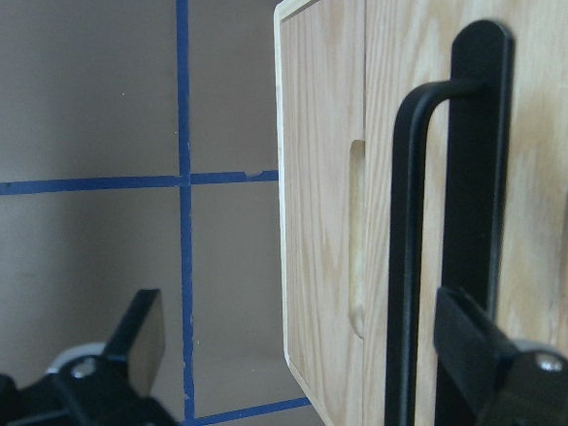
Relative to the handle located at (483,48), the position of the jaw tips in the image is lower.
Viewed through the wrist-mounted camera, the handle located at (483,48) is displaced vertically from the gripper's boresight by 0.088 metres up.
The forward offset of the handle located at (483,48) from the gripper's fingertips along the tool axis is 0.032 metres.
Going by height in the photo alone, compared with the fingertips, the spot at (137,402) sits lower.
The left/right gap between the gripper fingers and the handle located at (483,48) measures 0.070 metres to the right.
